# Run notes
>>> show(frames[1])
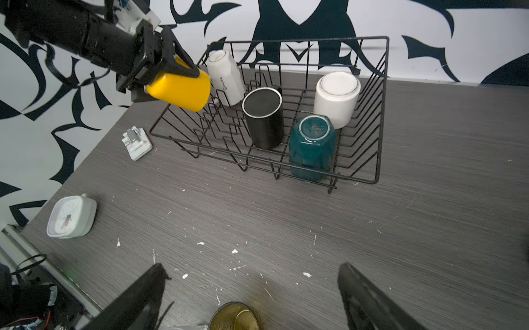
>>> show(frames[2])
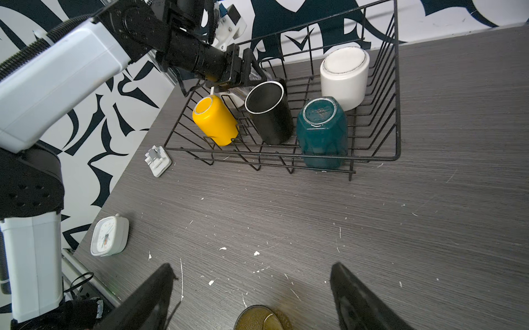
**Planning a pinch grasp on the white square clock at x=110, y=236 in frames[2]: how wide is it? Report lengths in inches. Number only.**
4.0

